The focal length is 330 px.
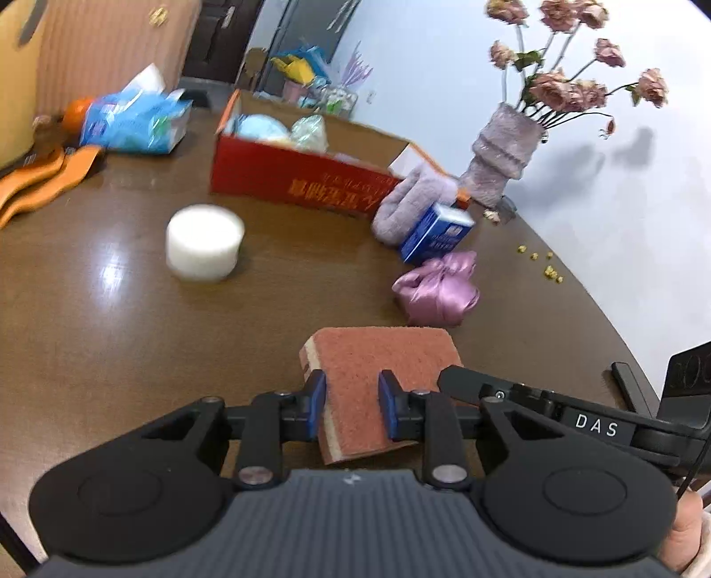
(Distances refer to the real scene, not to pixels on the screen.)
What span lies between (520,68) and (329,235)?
1.733 ft

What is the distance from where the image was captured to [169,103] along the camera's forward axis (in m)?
0.320

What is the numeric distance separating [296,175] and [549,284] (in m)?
0.484

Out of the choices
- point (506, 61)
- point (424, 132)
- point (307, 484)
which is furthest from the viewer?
point (424, 132)

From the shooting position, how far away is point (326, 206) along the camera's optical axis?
377 mm

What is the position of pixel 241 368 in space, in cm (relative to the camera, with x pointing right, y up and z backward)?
(-7.2, -4.6, -20.1)

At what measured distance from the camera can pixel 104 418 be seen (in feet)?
0.447

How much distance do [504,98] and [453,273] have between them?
972 mm

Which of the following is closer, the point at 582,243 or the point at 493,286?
the point at 493,286

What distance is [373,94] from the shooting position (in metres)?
1.708

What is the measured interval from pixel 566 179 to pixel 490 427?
2.876ft

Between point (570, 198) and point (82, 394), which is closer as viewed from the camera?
point (82, 394)

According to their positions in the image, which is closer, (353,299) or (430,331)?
(430,331)

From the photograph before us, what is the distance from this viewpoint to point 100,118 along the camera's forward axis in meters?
0.271

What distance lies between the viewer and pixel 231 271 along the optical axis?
0.253 metres

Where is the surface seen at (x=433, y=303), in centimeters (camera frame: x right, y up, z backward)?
(6.7, -0.6, -27.4)

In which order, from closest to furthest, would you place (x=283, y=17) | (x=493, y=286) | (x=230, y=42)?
1. (x=493, y=286)
2. (x=283, y=17)
3. (x=230, y=42)

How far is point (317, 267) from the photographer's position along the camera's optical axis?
0.304 meters

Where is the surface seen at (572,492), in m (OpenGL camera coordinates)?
(0.042, -0.037, -0.045)

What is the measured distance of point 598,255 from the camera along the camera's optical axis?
626 mm

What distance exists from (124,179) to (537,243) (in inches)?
31.88

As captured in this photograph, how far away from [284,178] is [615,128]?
800mm

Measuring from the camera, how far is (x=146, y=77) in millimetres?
293
